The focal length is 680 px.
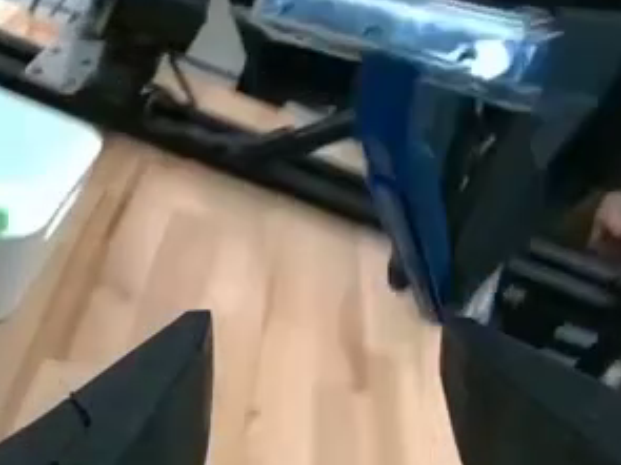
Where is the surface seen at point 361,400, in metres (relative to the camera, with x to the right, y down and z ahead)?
(0.035, 0.121, 0.495)

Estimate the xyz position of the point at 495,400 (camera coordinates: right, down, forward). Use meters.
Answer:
(0.023, 0.021, 0.088)

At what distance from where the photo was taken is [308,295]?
1.850 feet

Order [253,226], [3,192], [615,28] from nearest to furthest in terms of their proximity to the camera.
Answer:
[615,28] < [3,192] < [253,226]

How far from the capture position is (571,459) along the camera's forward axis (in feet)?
0.233

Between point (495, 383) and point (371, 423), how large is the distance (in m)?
0.412

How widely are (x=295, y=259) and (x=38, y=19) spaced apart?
40.6 cm

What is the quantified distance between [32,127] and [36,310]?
0.132m

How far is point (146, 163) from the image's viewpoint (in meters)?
0.613

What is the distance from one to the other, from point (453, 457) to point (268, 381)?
0.472ft

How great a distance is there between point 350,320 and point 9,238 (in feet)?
0.958

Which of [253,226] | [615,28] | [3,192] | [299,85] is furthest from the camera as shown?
[253,226]

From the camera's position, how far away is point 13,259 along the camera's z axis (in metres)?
0.372

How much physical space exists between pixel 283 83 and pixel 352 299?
36.7cm

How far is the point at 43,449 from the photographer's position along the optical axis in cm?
6.2

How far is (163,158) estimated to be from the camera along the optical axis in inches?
24.84

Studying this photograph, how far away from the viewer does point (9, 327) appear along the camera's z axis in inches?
16.15

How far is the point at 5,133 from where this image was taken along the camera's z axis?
0.471 m

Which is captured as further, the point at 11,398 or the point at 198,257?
the point at 198,257

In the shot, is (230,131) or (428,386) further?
(230,131)

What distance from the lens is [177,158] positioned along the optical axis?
2.105 ft

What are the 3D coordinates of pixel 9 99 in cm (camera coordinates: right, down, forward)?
(-20.9, -9.2, 45.9)

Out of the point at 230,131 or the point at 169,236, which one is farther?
the point at 230,131
